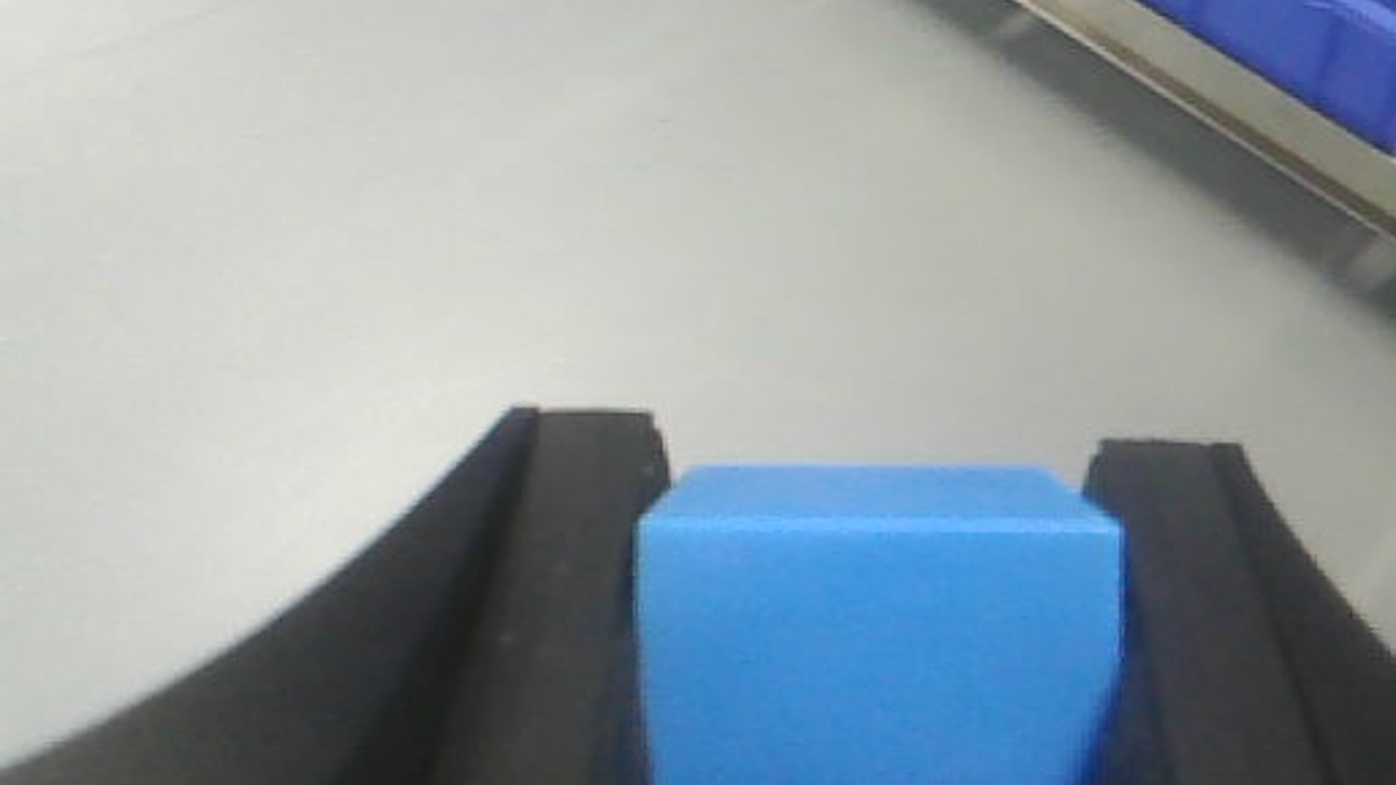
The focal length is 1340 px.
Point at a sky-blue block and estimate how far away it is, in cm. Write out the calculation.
Position in the image: (884, 647)
Edge pixels: (645, 706), (1109, 706)
Size in the image = 1109 - 645 = 464 px
Physical size: about 3.6 cm
Distance from the camera = focal length * physical size / size in the image = 1340 * 3.6 / 464 = 10.4 cm
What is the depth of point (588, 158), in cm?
149.2
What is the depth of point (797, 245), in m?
1.395
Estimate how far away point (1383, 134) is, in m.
1.126
